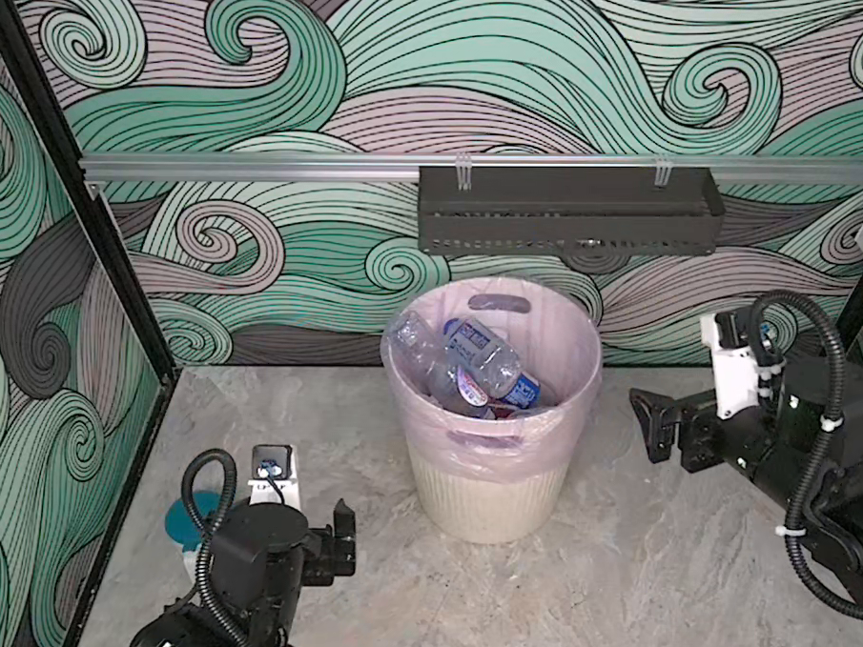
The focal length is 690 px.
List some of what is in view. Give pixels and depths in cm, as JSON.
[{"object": "white ribbed waste bin", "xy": [462, 504], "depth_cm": 92.6}]
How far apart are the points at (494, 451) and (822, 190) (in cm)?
65.8
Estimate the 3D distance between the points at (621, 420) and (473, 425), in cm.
46.0
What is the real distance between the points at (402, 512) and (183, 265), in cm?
53.6
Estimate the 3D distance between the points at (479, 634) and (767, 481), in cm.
49.0
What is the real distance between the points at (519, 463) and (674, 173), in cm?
47.6
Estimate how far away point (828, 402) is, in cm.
48.0
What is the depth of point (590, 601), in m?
0.95
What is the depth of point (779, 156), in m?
0.97
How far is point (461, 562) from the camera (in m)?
0.99
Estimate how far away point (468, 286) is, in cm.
93.5
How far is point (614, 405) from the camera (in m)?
1.19
